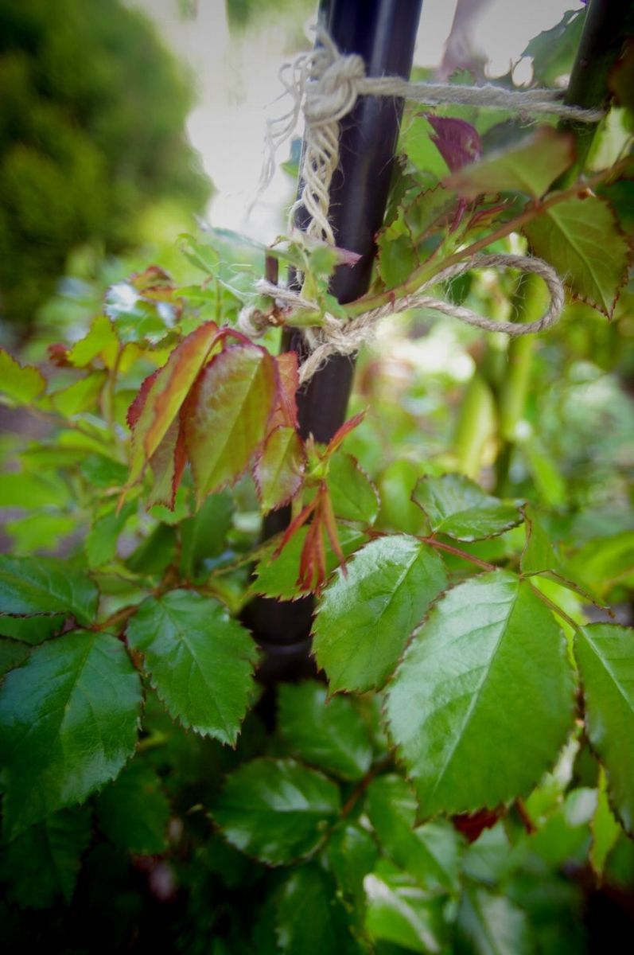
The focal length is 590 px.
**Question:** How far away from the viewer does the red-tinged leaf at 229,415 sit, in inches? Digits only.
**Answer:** 5

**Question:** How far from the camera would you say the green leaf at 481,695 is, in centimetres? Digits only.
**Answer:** 13

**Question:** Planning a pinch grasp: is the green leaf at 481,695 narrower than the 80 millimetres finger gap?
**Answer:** Yes

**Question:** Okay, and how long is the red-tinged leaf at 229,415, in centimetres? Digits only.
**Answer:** 4

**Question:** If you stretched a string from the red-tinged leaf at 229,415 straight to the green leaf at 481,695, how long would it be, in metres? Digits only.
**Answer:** 0.08

